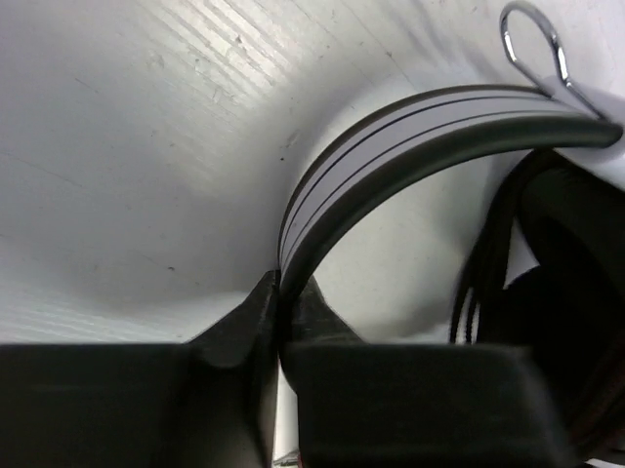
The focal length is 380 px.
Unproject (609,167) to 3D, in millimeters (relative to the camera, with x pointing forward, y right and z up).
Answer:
(88, 71, 16)

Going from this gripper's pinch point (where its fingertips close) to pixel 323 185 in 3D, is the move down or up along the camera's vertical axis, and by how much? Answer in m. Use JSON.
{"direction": "up", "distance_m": 0.032}

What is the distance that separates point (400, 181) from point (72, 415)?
80mm

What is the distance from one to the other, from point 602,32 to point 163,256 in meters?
0.191

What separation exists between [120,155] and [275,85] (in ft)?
0.158

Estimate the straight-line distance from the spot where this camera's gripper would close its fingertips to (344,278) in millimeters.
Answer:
29

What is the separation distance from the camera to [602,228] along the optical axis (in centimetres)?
12.1

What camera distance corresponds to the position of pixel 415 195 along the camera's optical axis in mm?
159

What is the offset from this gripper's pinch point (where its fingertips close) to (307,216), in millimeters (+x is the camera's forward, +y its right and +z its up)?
(-38, 6, 23)

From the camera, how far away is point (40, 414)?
0.031 metres

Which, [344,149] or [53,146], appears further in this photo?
[344,149]

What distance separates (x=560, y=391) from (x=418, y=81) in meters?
0.139

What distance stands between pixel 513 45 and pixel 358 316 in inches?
5.09

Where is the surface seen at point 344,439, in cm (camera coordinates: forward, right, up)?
(3.0, 0.3, -1.6)

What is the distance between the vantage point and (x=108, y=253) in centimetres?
11.8

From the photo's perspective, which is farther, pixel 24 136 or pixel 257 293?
pixel 257 293

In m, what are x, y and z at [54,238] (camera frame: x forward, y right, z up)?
(0.109, -0.072, 0.000)

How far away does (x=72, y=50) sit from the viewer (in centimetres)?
8.8

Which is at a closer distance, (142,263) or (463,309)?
(142,263)

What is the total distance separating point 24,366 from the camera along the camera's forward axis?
0.111 ft

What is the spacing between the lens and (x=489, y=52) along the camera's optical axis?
136 millimetres

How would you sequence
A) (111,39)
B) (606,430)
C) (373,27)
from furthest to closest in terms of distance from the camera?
(606,430) > (373,27) > (111,39)

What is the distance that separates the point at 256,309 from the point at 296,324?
0.048 feet

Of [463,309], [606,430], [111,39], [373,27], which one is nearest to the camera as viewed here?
[111,39]

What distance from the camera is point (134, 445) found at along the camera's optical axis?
0.097 feet

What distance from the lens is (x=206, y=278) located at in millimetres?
138

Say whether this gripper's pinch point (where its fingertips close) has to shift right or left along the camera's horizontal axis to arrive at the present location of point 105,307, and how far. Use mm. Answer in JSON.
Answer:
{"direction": "left", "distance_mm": 61}
